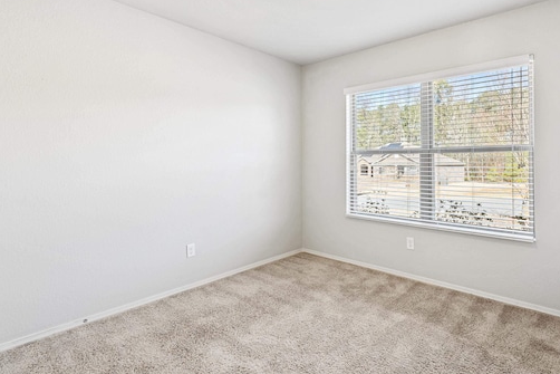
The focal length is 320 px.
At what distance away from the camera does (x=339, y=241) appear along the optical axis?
3.96m

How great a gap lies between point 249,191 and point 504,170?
2542 mm

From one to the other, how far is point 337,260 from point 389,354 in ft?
6.21

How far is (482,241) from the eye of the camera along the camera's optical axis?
280cm

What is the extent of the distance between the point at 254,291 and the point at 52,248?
5.29 feet

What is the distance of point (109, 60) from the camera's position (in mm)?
2661

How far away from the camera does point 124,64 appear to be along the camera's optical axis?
274 centimetres

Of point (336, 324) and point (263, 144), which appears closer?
point (336, 324)

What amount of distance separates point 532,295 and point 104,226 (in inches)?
138

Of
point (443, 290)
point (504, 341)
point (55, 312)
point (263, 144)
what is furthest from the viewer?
point (263, 144)

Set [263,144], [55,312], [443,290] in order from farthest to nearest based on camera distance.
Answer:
[263,144] > [443,290] > [55,312]

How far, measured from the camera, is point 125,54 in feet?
8.99

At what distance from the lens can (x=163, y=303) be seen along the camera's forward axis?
296 centimetres

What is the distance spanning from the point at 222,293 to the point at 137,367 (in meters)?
1.11

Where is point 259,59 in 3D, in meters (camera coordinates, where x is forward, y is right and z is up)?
(3.73, -0.23, 1.49)

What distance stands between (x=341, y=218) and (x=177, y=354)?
2.33 meters

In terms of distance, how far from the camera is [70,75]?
2490mm

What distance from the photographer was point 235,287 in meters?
3.24

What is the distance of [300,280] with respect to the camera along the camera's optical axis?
3.36 metres

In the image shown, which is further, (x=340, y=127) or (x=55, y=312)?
(x=340, y=127)

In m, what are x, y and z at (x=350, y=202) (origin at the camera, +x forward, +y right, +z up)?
(3.89, 0.87, -0.18)

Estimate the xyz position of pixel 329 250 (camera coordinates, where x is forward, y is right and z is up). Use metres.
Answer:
(4.09, 0.63, -0.79)

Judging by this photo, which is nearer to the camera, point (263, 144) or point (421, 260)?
point (421, 260)
